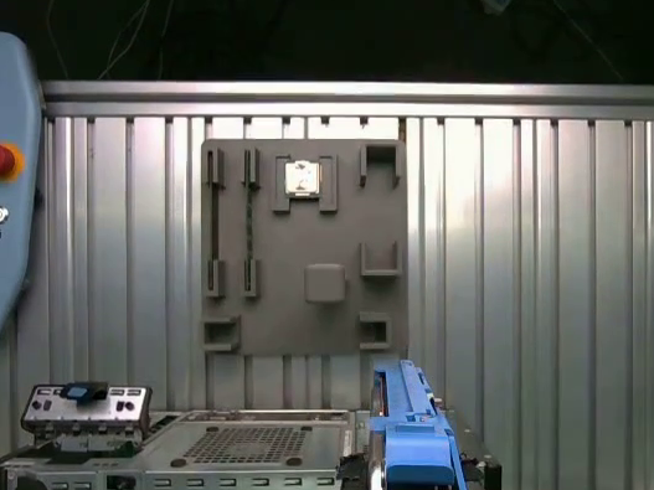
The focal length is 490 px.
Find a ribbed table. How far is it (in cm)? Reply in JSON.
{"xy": [598, 299], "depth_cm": 51.0}
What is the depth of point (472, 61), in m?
1.320
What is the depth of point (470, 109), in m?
0.505
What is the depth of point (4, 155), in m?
0.440
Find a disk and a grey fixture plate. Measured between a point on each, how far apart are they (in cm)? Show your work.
Disk: at (407, 424), depth: about 14.1 cm
Grey fixture plate: at (308, 240), depth: about 49.3 cm
Gap across the image: about 11.9 cm
Depth gap = 49.3 - 14.1 = 35.2 cm
Distance = sqrt(gap across the image^2 + depth gap^2) = sqrt(11.9^2 + 35.2^2) = 37.2 cm
